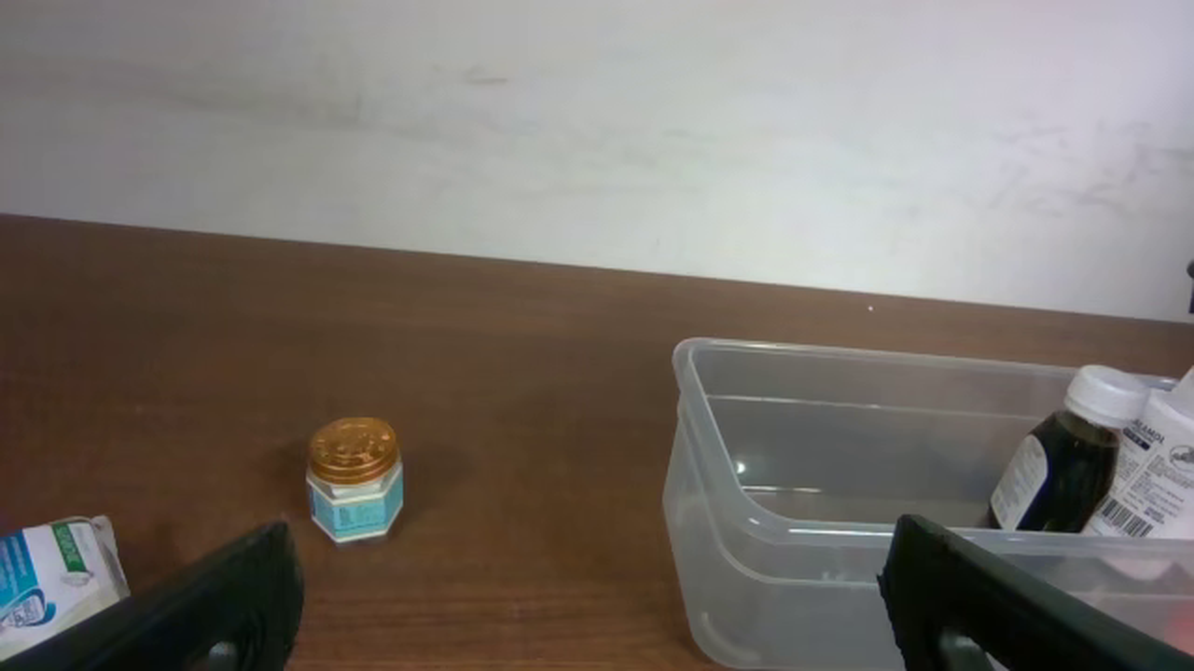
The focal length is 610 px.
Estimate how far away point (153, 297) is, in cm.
46.7
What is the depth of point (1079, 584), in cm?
23.1
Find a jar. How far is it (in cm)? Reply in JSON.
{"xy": [355, 459], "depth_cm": 27.7}
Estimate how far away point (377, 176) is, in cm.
57.3
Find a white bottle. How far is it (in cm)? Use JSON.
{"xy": [1146, 509], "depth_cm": 32.5}
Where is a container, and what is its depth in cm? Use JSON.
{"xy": [834, 438], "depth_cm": 34.9}
